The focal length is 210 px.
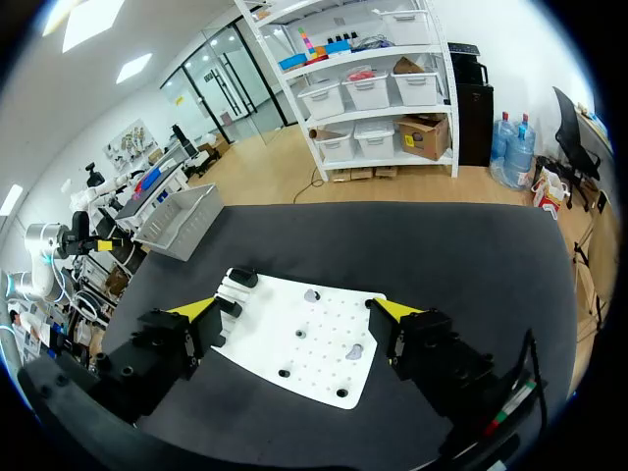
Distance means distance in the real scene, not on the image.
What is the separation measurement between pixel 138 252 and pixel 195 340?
2.00 m

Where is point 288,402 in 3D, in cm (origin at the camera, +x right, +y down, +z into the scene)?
(-1.6, 22.3, 19.6)

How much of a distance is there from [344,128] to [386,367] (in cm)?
176.0

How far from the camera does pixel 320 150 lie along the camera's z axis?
1.67 metres

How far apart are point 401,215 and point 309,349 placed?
262 millimetres

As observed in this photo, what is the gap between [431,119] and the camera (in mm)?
1122

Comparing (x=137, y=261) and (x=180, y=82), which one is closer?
(x=137, y=261)

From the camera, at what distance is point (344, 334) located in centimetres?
23.6

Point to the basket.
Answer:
(182, 221)

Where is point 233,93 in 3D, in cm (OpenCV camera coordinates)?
(-131.7, -259.2, 320.8)

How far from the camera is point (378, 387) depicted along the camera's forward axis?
0.580 feet

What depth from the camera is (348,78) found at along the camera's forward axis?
1017mm

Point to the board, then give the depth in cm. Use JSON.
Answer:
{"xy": [305, 364], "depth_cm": 22.5}

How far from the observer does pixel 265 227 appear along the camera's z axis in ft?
1.49

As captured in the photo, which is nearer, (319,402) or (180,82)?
(319,402)

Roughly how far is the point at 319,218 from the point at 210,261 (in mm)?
271

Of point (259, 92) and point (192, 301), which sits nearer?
point (192, 301)

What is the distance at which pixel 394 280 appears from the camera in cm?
26.4

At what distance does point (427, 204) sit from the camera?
32.3cm
